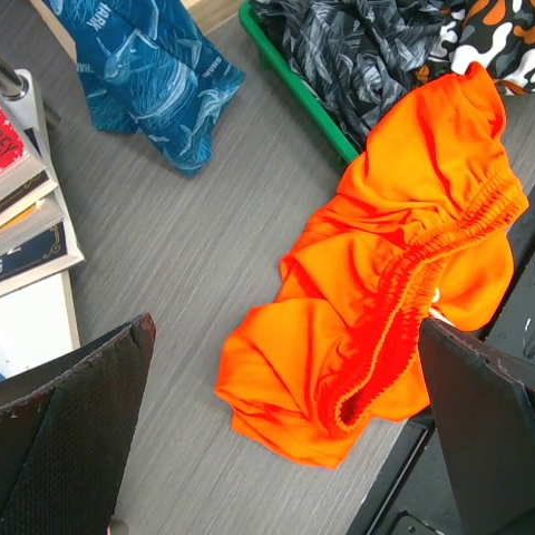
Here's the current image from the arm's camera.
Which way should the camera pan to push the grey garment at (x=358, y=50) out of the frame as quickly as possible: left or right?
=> left
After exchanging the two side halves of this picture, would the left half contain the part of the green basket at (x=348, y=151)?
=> yes
